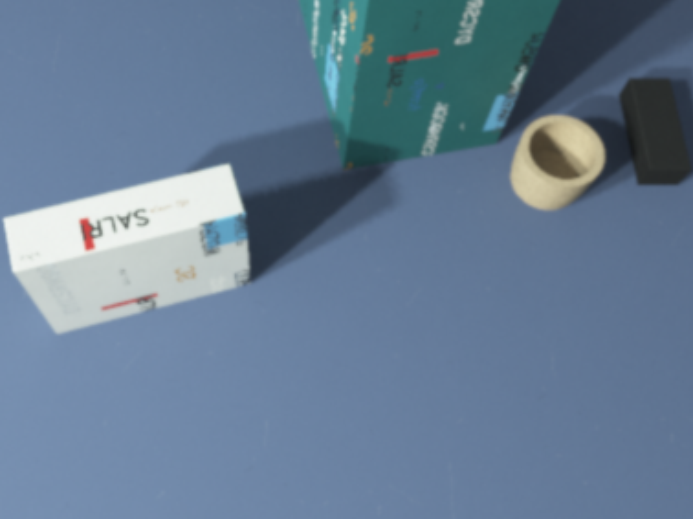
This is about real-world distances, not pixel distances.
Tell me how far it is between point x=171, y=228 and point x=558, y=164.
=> 24.8 cm
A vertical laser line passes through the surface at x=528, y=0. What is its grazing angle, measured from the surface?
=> 0°
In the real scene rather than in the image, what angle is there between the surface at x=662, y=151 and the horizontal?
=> 0°
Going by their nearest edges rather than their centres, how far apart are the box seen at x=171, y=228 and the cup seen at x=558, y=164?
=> 16.5 cm
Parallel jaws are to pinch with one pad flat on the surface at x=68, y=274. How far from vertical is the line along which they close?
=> 90°
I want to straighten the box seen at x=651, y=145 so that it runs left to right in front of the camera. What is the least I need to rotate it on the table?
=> 88°
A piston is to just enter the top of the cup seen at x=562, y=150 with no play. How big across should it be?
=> 3.8 cm
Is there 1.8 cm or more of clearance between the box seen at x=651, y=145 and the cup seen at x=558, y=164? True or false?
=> true
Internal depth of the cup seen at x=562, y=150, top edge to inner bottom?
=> 2.8 cm
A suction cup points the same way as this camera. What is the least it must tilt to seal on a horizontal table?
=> 25°
